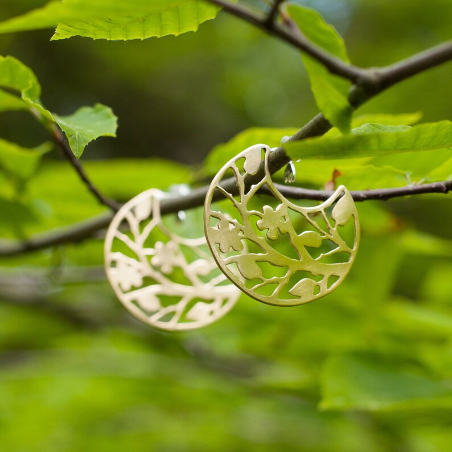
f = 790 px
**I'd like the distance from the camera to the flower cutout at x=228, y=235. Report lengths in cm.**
It's about 20.3 cm away.

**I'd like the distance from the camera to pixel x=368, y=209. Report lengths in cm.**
It's about 31.3 cm away.

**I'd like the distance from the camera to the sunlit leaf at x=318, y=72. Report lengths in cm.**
It's about 19.0 cm away.

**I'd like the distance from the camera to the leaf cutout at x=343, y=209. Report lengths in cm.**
It's about 21.1 cm away.

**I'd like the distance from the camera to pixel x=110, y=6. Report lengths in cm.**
It's about 17.2 cm away.

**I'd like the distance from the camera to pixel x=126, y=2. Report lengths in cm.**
It's about 17.3 cm away.

